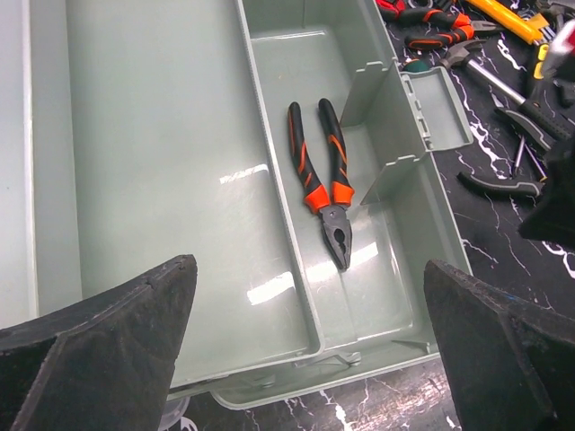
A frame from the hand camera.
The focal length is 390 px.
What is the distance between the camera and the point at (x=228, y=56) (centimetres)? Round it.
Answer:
33 centimetres
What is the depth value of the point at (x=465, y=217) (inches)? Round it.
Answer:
17 inches
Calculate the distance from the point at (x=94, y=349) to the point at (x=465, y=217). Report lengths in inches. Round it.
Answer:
17 inches
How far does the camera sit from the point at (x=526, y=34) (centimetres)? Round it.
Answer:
51 centimetres
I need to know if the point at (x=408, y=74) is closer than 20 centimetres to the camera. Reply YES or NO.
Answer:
NO
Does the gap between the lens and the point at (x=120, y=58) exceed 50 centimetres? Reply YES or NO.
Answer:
NO
